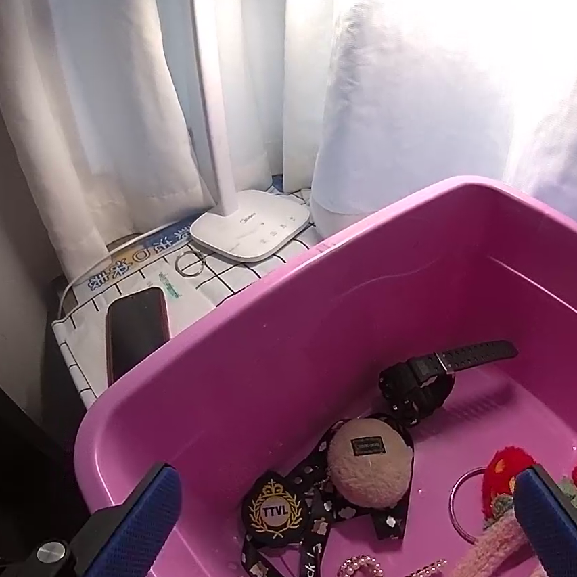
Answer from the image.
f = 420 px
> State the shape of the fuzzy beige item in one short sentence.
It is round.
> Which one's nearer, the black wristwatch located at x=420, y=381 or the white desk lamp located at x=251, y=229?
The black wristwatch.
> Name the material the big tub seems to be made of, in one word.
Plastic
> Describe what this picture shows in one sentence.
A gripper reaches over a pink bin holding a black watch, a fuzzy round puff, a crest badge and other small items, beside a table with a lamp and a phone.
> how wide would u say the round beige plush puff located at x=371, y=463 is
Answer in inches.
2.6 in.
